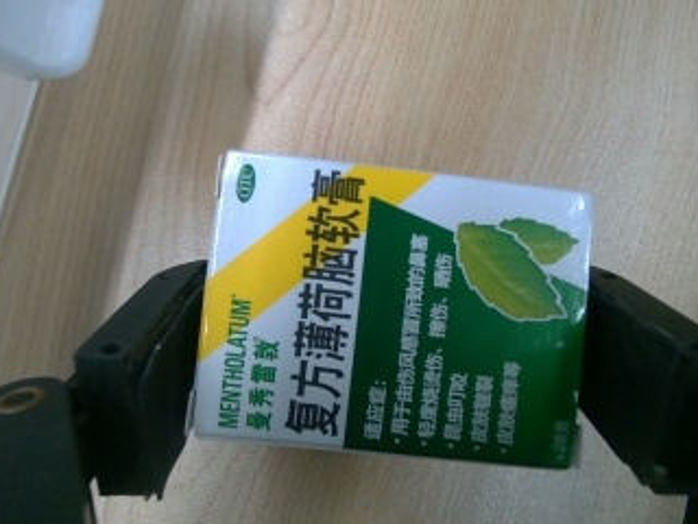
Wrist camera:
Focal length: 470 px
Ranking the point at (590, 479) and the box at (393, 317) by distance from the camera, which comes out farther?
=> The point at (590, 479) lies farther out.
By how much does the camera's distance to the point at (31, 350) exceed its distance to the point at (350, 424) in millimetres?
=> The point at (31, 350) is farther by 36 mm.
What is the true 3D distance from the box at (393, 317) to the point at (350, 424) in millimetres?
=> My estimate is 18 mm.
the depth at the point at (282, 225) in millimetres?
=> Looks like 76 mm.
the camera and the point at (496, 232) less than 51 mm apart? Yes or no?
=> No.
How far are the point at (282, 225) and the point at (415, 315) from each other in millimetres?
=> The distance is about 26 mm.
